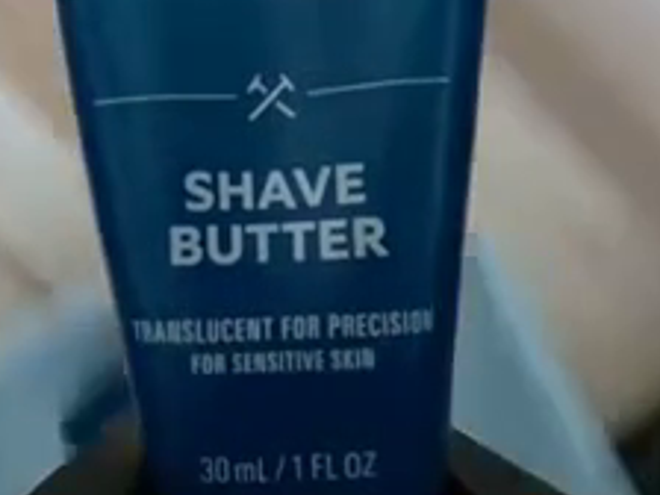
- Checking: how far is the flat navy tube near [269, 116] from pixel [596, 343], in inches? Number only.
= 9.1
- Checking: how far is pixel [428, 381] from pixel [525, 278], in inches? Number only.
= 8.0
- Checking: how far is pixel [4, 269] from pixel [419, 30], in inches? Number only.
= 8.9
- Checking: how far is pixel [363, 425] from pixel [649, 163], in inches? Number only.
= 8.2
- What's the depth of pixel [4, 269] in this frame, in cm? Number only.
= 27.2
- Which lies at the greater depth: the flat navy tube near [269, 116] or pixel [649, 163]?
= pixel [649, 163]
